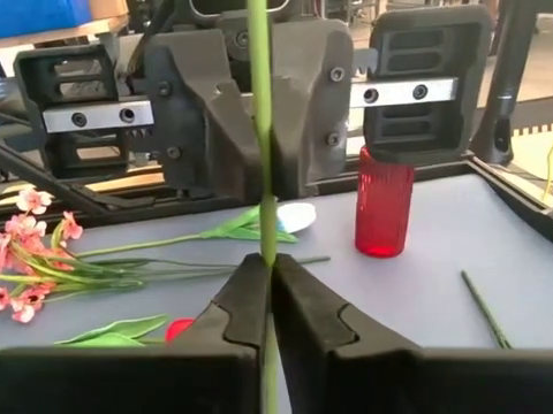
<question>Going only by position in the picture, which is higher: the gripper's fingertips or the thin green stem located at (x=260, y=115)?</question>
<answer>The thin green stem located at (x=260, y=115).</answer>
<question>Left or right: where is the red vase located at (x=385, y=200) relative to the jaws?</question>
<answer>Right.</answer>
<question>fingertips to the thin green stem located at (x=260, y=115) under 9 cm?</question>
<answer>Yes.</answer>
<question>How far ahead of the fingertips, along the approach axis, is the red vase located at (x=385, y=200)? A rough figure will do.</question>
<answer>9 in.</answer>
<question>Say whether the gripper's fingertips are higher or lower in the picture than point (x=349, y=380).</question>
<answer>Higher.</answer>
